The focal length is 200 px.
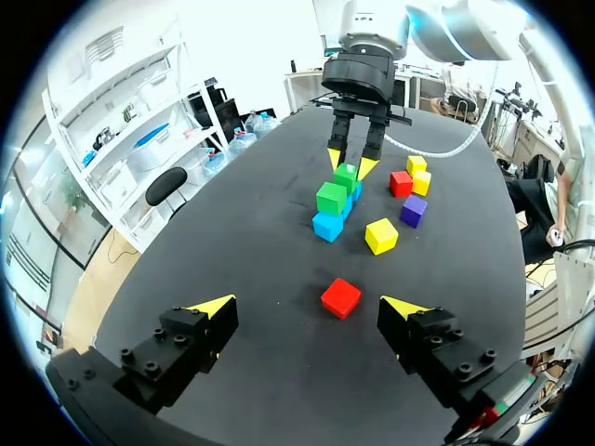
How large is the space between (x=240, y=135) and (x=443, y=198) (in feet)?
5.487

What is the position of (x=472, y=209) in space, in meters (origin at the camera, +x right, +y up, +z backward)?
(0.294, 0.032, -0.253)

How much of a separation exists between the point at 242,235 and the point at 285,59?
323.8cm

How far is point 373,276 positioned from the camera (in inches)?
8.76

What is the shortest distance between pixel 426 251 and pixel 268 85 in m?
2.970

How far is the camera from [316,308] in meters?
0.210

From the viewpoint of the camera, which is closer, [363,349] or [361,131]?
[363,349]

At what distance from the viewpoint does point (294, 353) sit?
0.588 ft

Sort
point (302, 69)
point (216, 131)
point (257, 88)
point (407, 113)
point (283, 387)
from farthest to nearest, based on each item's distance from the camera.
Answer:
1. point (302, 69)
2. point (257, 88)
3. point (216, 131)
4. point (407, 113)
5. point (283, 387)

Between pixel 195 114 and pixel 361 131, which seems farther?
pixel 195 114

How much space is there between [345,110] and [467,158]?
0.373 m

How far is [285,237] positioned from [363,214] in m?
0.122

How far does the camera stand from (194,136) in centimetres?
131.4

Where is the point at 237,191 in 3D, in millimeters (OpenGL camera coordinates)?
(-141, 73, -378)

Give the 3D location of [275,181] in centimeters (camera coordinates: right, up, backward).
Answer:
(-6.1, 9.0, -37.6)

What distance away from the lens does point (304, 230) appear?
0.285 meters

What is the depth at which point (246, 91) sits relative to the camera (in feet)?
6.631

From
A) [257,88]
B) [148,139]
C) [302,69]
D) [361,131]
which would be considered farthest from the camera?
[302,69]

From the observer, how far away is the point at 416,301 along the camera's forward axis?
0.190m

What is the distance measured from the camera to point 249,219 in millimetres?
319

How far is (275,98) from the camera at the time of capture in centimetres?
245.6

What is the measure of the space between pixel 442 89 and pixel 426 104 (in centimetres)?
33.9

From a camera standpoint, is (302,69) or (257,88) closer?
(257,88)
